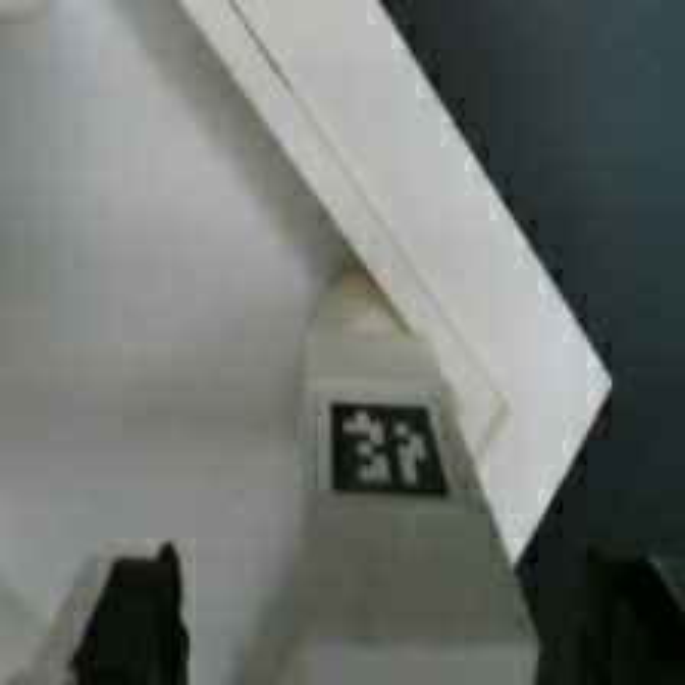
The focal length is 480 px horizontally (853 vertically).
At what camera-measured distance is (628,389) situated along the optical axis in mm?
159

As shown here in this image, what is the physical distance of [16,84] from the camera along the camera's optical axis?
0.420ft

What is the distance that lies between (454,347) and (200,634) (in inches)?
4.04

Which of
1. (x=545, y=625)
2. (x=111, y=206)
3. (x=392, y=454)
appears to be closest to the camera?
(x=392, y=454)

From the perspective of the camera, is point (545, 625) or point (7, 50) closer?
point (7, 50)

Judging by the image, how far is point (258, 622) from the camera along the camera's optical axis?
16.3cm

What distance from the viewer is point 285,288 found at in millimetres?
143

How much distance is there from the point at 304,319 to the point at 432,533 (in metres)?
0.078

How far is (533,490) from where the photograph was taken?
0.431 ft

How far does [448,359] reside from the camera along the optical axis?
0.123 meters

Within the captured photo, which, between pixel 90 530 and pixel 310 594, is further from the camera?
pixel 90 530

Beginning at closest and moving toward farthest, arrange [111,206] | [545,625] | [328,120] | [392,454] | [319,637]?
1. [319,637]
2. [392,454]
3. [328,120]
4. [111,206]
5. [545,625]

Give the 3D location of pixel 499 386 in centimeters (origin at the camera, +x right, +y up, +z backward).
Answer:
(4.0, -0.7, -12.5)

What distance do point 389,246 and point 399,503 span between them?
0.046 meters

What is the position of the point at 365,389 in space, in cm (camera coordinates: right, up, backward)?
(0.4, -0.6, -10.2)

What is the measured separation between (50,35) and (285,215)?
0.066 meters

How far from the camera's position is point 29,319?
0.140m

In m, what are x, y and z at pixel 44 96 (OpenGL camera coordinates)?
(-0.081, 0.036, -0.129)

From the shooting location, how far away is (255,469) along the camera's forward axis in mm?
154

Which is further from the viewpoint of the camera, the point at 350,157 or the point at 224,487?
the point at 224,487

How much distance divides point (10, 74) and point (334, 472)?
110 millimetres

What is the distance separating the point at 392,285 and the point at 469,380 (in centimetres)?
2.5

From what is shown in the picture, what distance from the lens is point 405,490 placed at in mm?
81
